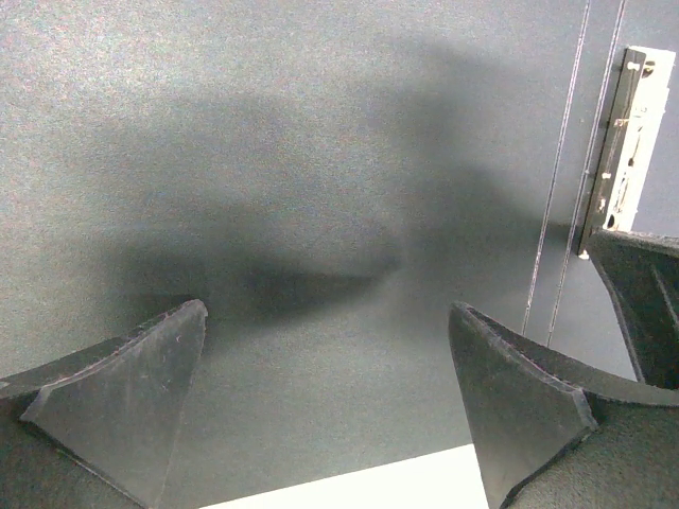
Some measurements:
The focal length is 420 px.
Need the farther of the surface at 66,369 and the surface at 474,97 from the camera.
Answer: surface at 474,97
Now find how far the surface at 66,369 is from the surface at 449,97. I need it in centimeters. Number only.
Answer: 15.2
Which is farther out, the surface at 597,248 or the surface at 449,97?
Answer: surface at 597,248
